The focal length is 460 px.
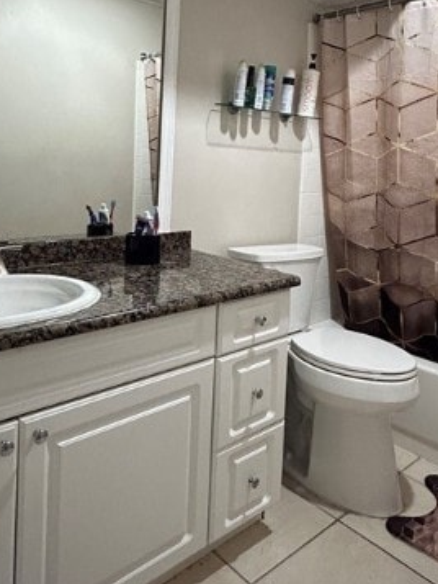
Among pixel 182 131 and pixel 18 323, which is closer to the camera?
pixel 18 323

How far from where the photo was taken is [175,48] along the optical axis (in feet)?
4.98

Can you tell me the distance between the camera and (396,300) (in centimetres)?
201

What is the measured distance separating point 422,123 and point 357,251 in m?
0.63

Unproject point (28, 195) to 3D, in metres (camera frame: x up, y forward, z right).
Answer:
(0.32, 1.40, -0.59)

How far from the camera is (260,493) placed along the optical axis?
5.23 ft

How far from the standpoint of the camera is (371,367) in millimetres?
1601

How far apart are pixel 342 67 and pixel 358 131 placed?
1.00ft

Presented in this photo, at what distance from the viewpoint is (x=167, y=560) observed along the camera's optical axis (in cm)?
140

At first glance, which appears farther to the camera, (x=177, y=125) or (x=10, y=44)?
(x=177, y=125)

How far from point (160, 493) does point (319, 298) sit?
1194 mm

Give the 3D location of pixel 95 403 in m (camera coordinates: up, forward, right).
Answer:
(-0.22, 1.12, -0.27)

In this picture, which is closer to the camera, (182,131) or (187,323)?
(187,323)

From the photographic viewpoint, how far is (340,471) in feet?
5.84

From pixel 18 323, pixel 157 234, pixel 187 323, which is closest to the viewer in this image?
pixel 18 323

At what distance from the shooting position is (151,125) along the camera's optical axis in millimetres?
1551

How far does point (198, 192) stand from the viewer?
1767 mm

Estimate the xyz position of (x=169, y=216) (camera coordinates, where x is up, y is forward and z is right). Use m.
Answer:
(0.30, 1.69, -0.18)

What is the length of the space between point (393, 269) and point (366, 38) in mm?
1014

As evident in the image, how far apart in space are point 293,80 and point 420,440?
159cm

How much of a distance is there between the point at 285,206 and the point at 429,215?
615mm

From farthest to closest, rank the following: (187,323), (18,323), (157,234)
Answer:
(157,234) > (187,323) > (18,323)

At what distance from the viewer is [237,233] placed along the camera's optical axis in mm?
1932
